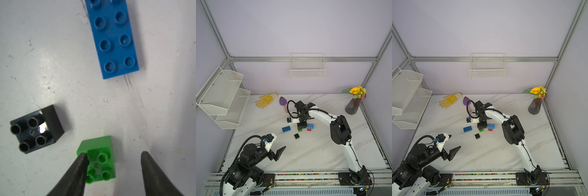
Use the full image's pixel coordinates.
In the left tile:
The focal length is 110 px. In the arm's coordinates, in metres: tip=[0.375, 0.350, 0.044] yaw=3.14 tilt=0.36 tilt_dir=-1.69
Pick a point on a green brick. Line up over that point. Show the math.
Green brick: pixel (97, 145)
Where the gripper would land: (113, 154)
Offset right in the picture ≈ -0.015 m
Offset up in the picture ≈ 0.006 m
Picture right, in the arm's axes = (cos(yaw), sin(yaw)) = (cos(3.14), sin(3.14)) = (-1.000, 0.002)
Picture up, in the arm's axes = (-sin(yaw), cos(yaw)) = (-0.002, -1.000)
Move = offset right × picture right + offset up × picture up = -0.015 × (-1.000, 0.002) + 0.006 × (-0.002, -1.000) = (0.015, -0.006) m
Target = tip + move = (0.375, 0.350) + (0.015, -0.006) = (0.390, 0.344) m
Distance to move = √(0.015² + (-0.006)²) = 0.016 m
Lined up before moving (within 0.02 m)? 0.016 < 0.02, so yes
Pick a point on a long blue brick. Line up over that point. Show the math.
Long blue brick: pixel (114, 38)
Where the gripper would land: (113, 154)
Offset right in the picture ≈ 0.000 m
Offset up in the picture ≈ 0.094 m
Picture right, in the arm's axes = (cos(yaw), sin(yaw)) = (cos(3.14), sin(3.14)) = (-1.000, 0.002)
Picture up, in the arm's axes = (-sin(yaw), cos(yaw)) = (-0.002, -1.000)
Move = offset right × picture right + offset up × picture up = 0.000 × (-1.000, 0.002) + 0.094 × (-0.002, -1.000) = (0.000, -0.094) m
Target = tip + move = (0.375, 0.350) + (0.000, -0.094) = (0.375, 0.256) m
Distance to move = √(0.000² + (-0.094)²) = 0.094 m
Lined up before moving (within 0.02 m)? 0.094 ≥ 0.02, so no
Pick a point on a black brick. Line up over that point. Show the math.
Black brick: pixel (36, 129)
Where the gripper would land: (113, 154)
Offset right in the picture ≈ -0.070 m
Offset up in the picture ≈ 0.022 m
Picture right, in the arm's axes = (cos(yaw), sin(yaw)) = (cos(3.14), sin(3.14)) = (-1.000, 0.002)
Picture up, in the arm's axes = (-sin(yaw), cos(yaw)) = (-0.002, -1.000)
Move = offset right × picture right + offset up × picture up = -0.070 × (-1.000, 0.002) + 0.022 × (-0.002, -1.000) = (0.070, -0.022) m
Target = tip + move = (0.375, 0.350) + (0.070, -0.022) = (0.445, 0.328) m
Distance to move = √(0.070² + (-0.022)²) = 0.073 m
Lined up before moving (within 0.02 m)? 0.073 ≥ 0.02, so no
